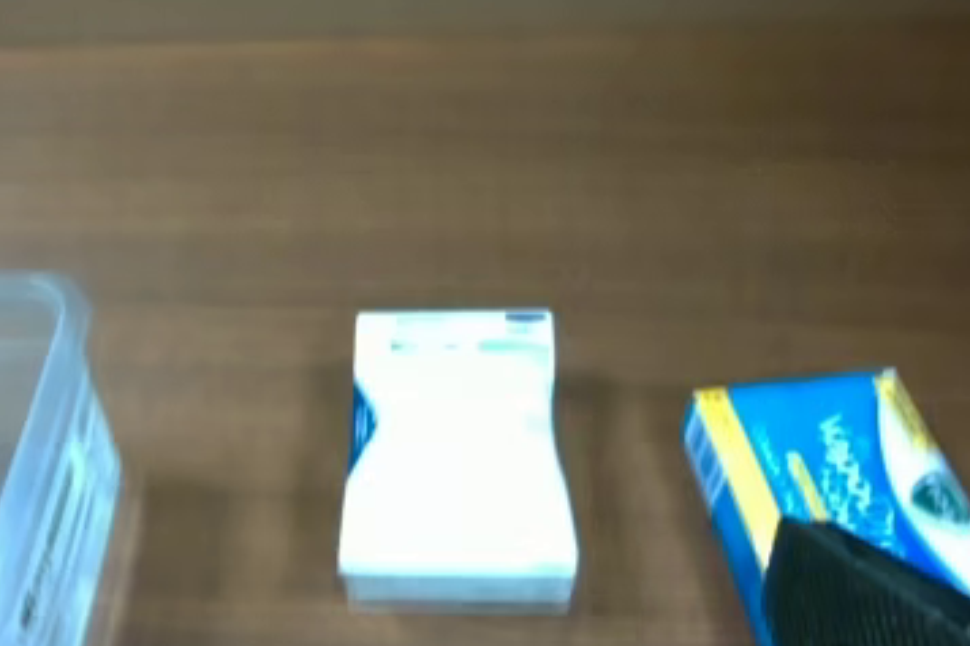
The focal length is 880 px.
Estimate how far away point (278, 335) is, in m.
0.413
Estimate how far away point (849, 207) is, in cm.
44.8
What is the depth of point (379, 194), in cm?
47.8
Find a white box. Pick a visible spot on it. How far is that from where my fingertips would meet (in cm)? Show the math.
Where the fingertips would meet: pixel (365, 556), depth ≈ 9.5 cm
White box: pixel (457, 530), depth ≈ 29.7 cm
Forward = object depth - fingertip depth = 29.7 - 9.5 = 20.2 cm
Right of the fingertips ≈ 3.1 cm
Down from the fingertips ≈ 6.6 cm
Distance = √(forward² + right² + down²) = √(20.2² + 3.1² + 6.6²) = 21.5 cm
